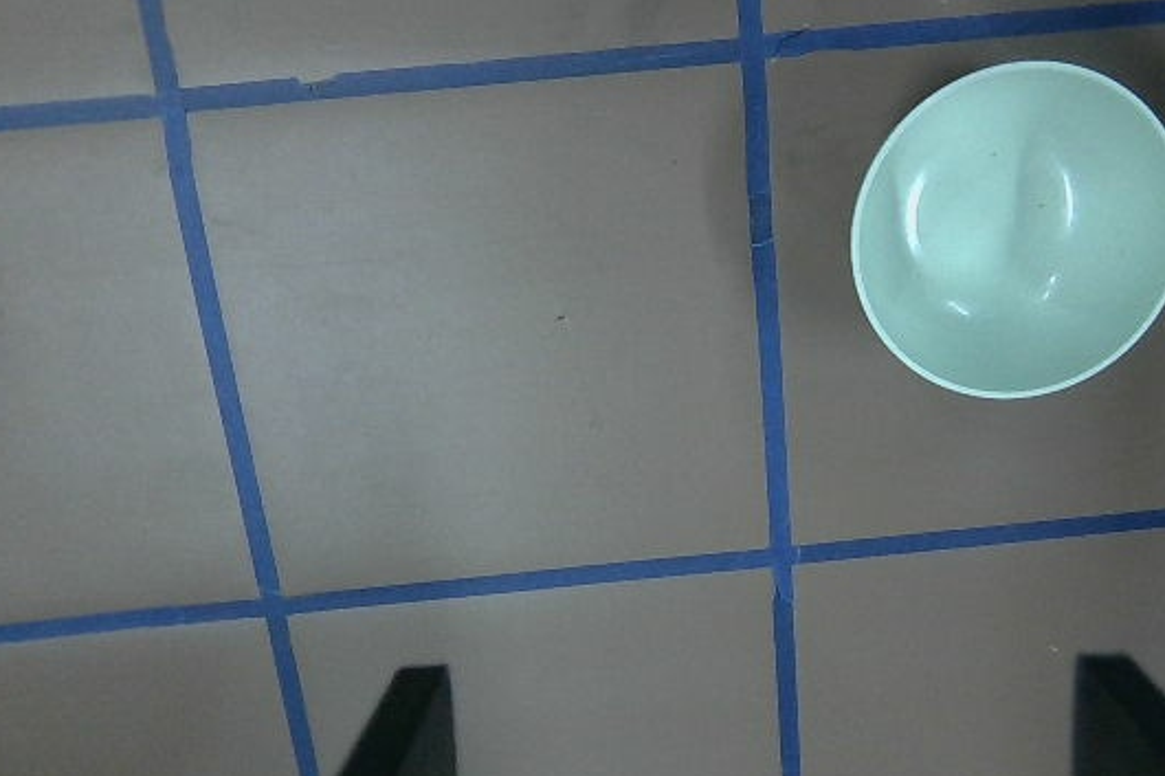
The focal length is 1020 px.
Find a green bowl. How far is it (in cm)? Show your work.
Location: (1021, 216)
Opposite edges: (1019, 62), (1019, 396)
Size in the image = 396 - 62 = 334 px
Actual size: about 13.5 cm
Depth = focal length * actual size / size in the image = 1020 * 13.5 / 334 = 41.2 cm
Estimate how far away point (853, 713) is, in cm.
52.4
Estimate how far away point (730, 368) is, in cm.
47.1
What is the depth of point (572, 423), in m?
0.474
